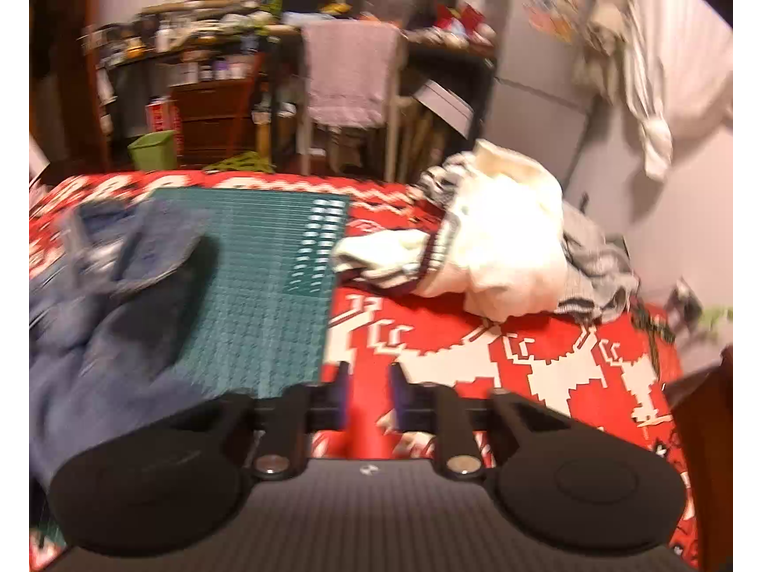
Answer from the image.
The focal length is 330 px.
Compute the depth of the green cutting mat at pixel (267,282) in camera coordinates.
Roughly 283 mm from the viewpoint.
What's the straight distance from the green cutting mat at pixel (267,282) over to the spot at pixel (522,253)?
Approximately 215 mm.
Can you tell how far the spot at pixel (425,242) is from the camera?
The spot at pixel (425,242) sits about 256 mm away.
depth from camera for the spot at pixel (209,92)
Roughly 1296 mm.
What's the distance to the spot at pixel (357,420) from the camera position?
201 mm or so.
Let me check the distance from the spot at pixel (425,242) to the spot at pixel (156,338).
Roughly 216 mm.
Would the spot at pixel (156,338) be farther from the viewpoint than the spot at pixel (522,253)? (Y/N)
N
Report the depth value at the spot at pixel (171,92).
The depth is 1296 mm.
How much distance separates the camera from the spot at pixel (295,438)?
Maybe 65 mm.
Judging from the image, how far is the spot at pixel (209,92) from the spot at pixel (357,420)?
Just about 1750 mm.
